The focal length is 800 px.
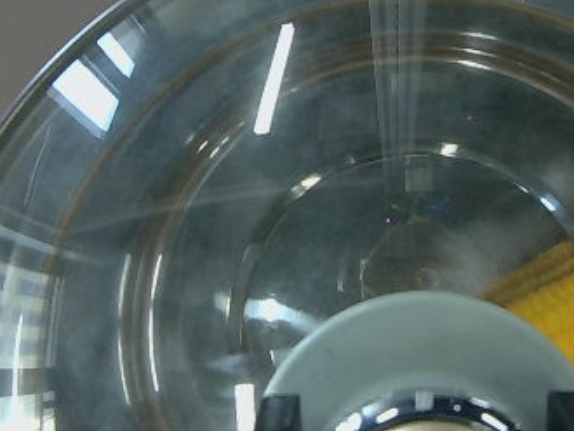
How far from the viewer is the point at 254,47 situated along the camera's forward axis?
235 mm

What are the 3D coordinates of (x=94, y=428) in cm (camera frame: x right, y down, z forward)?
(-5.6, 6.2, 25.2)

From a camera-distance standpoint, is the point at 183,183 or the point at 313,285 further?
the point at 313,285

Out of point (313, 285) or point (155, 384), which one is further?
point (313, 285)

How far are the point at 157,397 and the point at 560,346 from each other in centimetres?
13.2

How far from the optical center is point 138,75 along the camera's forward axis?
0.22 metres

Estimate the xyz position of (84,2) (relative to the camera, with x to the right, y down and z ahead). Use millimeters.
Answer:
(-85, -90, 342)

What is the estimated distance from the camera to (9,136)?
0.21 m

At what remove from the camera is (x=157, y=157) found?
0.24 metres

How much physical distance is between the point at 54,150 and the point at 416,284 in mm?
143

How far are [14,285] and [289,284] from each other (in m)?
0.11

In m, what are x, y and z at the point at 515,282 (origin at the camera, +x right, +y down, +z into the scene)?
(0.081, 0.024, 0.284)

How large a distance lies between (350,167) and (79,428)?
0.399ft

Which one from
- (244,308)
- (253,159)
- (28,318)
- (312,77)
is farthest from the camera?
(244,308)

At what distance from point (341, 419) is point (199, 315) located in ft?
0.47

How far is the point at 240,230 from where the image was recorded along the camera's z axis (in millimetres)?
288

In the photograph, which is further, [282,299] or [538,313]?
[282,299]

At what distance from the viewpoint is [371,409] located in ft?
0.47

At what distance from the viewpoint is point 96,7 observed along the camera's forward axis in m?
0.34

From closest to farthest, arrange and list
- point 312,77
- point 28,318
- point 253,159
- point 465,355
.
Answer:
point 465,355 → point 28,318 → point 312,77 → point 253,159

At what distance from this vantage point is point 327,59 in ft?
0.81

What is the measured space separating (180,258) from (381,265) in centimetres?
7.6

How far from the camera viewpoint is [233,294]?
0.965 feet
